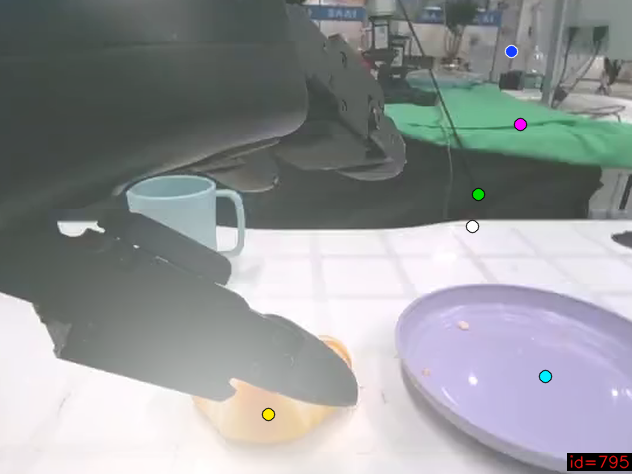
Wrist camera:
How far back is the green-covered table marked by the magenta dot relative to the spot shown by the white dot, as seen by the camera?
19.5 centimeters
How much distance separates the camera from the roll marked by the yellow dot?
25.7 centimeters
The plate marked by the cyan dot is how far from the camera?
32.5 centimeters
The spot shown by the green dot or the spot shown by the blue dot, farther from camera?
the spot shown by the blue dot
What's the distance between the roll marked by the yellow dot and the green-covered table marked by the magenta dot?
73.5 centimeters
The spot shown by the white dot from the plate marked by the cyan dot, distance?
31.2 centimeters
